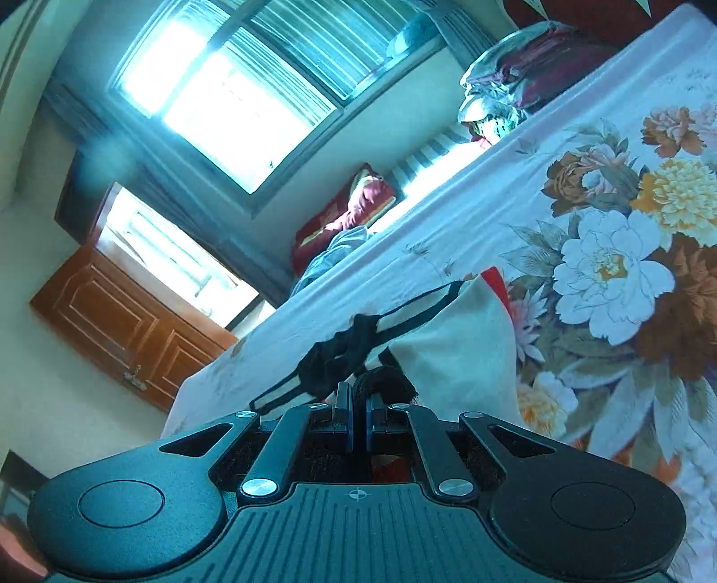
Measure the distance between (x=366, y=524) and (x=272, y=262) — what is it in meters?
2.20

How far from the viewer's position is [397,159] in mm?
1795

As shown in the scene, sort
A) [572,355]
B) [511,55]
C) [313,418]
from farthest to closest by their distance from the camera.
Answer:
[511,55] > [572,355] > [313,418]

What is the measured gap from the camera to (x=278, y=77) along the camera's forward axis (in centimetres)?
159.1

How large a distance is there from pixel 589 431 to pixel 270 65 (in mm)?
2139

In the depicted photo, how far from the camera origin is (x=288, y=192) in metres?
1.93

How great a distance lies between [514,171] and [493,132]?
79.8cm

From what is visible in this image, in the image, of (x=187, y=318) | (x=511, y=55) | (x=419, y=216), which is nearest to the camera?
(x=419, y=216)

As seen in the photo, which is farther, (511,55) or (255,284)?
(255,284)

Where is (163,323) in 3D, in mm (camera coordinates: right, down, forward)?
(-1569, 109, 2393)

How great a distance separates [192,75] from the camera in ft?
4.93

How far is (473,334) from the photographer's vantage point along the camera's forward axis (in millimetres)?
302

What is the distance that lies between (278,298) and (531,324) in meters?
2.03

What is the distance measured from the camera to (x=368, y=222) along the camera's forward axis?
4.681 ft

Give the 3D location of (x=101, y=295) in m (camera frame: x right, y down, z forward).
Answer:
(-1.972, -0.110, 2.022)

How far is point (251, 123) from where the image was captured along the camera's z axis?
1779 millimetres

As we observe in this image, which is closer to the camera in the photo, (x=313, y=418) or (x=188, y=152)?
(x=313, y=418)

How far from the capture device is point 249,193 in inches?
79.67

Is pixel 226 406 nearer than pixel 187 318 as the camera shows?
Yes

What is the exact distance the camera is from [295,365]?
0.55 m

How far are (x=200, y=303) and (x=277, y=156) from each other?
2.79 m

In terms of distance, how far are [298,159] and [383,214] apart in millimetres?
774

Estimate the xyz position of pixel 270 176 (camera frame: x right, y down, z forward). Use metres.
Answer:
(-0.546, -0.838, 1.935)
